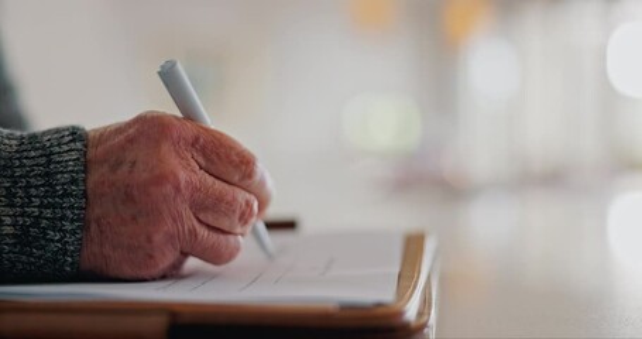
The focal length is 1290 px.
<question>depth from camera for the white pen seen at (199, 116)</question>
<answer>76.7 cm</answer>
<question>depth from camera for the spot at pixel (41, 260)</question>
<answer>70.0 cm</answer>
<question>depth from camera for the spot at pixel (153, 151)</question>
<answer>72.3 cm</answer>
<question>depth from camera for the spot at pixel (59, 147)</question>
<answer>72.0 cm</answer>
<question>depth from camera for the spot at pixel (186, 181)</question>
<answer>73.4 cm</answer>
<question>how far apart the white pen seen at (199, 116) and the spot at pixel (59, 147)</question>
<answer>8.9 cm</answer>
